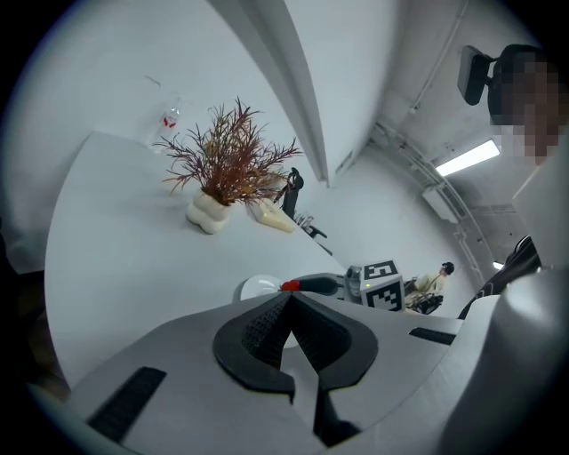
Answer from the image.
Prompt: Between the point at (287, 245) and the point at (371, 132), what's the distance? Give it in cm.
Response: 335.2 cm

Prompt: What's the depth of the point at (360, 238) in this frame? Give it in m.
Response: 3.019 m

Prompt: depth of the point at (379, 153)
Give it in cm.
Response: 272.6 cm

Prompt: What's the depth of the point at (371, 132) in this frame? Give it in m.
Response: 2.321 m

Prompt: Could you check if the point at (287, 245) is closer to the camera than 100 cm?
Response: yes

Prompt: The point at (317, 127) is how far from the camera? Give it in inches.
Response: 38.7 in

